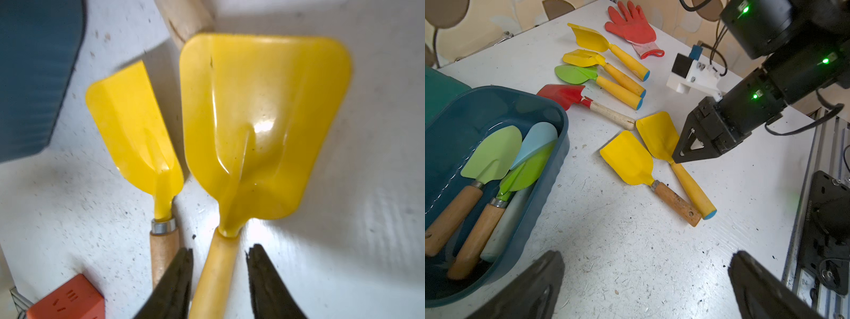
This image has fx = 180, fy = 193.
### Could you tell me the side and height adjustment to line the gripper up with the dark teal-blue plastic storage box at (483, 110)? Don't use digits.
Left: twenty-five centimetres, up: three centimetres.

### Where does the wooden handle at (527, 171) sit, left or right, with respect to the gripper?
Left.

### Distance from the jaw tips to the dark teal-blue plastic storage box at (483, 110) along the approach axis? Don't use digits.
Twenty-two centimetres.

